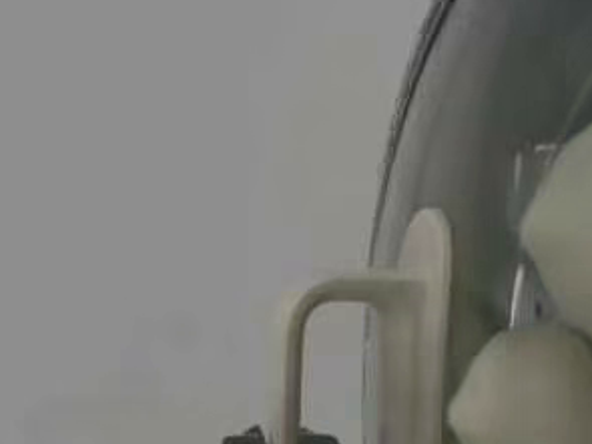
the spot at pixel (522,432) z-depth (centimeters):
26.4
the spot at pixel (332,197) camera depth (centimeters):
51.3
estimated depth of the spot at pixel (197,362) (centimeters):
49.1
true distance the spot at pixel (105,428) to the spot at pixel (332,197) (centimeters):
24.6
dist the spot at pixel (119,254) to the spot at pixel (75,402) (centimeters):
11.7
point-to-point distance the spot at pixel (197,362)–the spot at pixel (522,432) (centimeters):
28.2
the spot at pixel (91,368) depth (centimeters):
48.1
